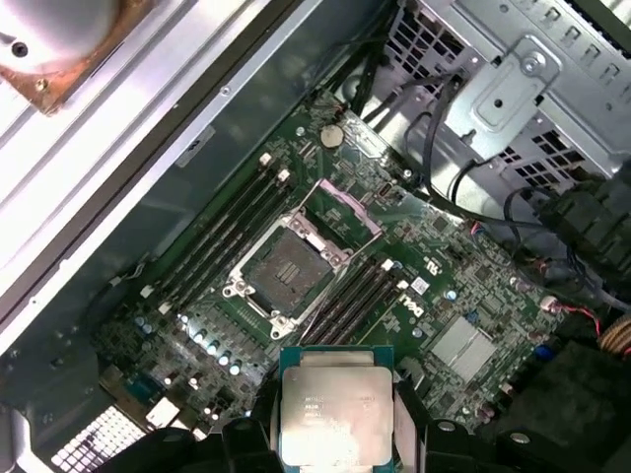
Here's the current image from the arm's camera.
How far off is the surface at (494, 357) from whoever took this picture?
[a] 52.5 inches
[b] 13.7 inches
[c] 33.6 inches
[d] 21.5 inches
=> [b]
Who is nearer to the camera, the surface at (200, 227) or the chip at (332, 408)?
[a] the surface at (200, 227)
[b] the chip at (332, 408)
=> [b]
How far does the camera sit from the black socket at (293, 267)?
[a] 19.1 inches
[b] 13.4 inches
=> [b]
